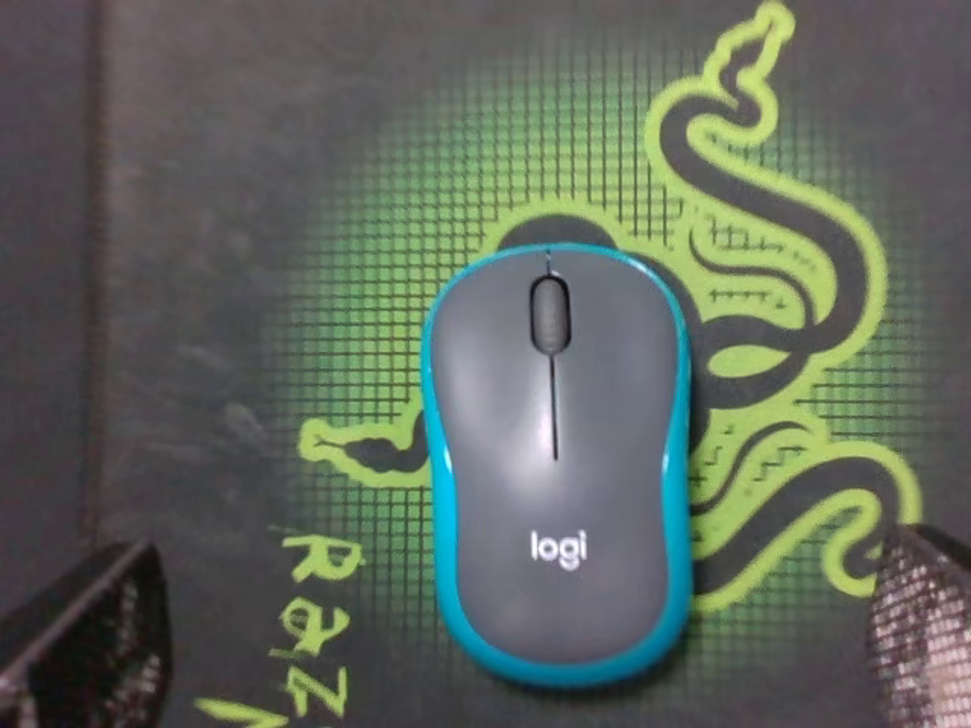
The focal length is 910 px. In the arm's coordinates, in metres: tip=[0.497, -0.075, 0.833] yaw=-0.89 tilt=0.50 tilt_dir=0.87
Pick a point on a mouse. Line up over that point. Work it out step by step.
Mouse: pixel (557, 357)
Spot straight below the gripper: (535, 556)
Offset right in the picture ≈ 0.005 m
Offset up in the picture ≈ 0.040 m
Picture right, in the arm's axes = (cos(yaw), sin(yaw)) = (cos(-0.89), sin(-0.89)) = (0.629, -0.777)
Picture up, in the arm's axes = (-sin(yaw), cos(yaw)) = (0.777, 0.629)
Move = offset right × picture right + offset up × picture up = 0.005 × (0.629, -0.777) + 0.040 × (0.777, 0.629) = (0.034, 0.021) m
Goal = tip + move = (0.497, -0.075) + (0.034, 0.021) = (0.531, -0.054) m
Distance to move = √(0.034² + 0.021²) = 0.040 m
Lined up already (within 0.02 m)? 0.040 ≥ 0.02, so no
